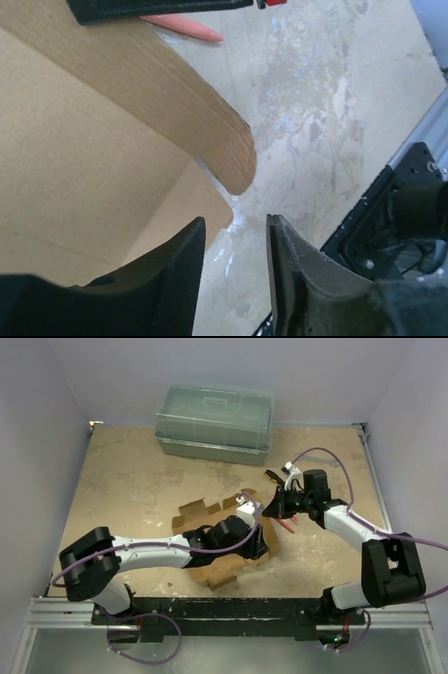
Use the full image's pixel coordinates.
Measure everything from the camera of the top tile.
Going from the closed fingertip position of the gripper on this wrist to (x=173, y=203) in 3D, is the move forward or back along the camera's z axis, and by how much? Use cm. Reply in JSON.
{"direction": "forward", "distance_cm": 7.0}

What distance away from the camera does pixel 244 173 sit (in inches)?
7.75

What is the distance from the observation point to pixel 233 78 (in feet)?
0.888

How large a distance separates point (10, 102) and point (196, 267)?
0.415ft

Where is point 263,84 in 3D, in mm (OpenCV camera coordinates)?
(38, -79, 284)

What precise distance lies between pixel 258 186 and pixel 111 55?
0.163m

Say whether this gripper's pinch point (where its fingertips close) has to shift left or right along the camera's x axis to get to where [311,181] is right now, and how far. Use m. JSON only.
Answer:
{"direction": "right", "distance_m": 0.081}

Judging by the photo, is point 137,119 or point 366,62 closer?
point 137,119

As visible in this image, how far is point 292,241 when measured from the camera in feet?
0.357

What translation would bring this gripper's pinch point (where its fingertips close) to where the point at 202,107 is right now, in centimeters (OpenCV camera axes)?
(-2.0, -6.0, 2.8)

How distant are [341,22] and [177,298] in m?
0.357

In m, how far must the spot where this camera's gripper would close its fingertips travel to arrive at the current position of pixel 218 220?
0.083

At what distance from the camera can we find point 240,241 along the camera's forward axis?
0.261m

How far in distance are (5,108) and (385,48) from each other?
39.9cm

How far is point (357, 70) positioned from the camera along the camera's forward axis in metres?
0.342

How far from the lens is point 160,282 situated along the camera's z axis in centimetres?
7.7

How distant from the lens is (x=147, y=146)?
0.196m

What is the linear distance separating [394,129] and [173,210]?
30.1 cm

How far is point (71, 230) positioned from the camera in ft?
0.645

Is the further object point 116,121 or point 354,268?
point 354,268

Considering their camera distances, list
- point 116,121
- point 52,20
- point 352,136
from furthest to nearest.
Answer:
point 352,136 → point 116,121 → point 52,20

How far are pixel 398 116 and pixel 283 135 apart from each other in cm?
19.1

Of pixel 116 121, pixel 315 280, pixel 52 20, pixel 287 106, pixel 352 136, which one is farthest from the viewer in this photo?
pixel 352 136

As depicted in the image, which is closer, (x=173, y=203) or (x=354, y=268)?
(x=173, y=203)

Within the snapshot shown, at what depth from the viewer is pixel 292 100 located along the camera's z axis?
0.975 feet

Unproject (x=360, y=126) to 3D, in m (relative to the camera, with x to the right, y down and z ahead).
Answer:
(0.160, -0.049, 0.337)

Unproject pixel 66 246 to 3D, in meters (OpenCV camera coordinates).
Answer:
(-0.097, 0.049, 0.197)
